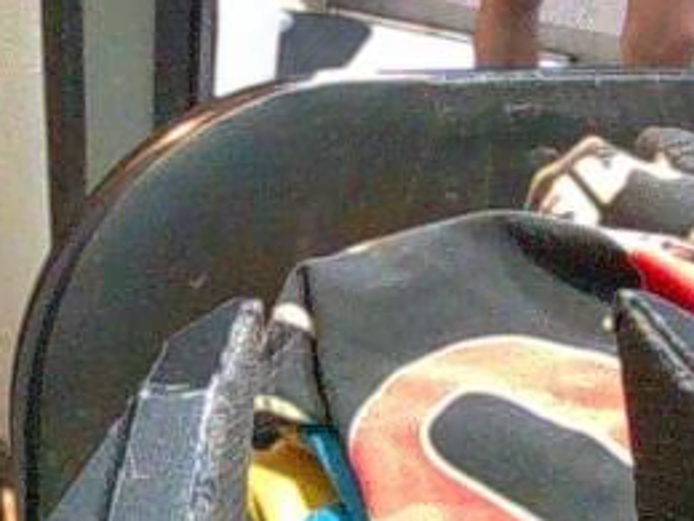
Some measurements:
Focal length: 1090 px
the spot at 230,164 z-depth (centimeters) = 40.5
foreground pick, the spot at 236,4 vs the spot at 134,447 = spot at 134,447
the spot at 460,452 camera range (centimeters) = 21.5
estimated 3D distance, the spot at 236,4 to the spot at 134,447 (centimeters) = 97.6
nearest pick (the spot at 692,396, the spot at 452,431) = spot at 692,396
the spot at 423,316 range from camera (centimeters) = 25.2
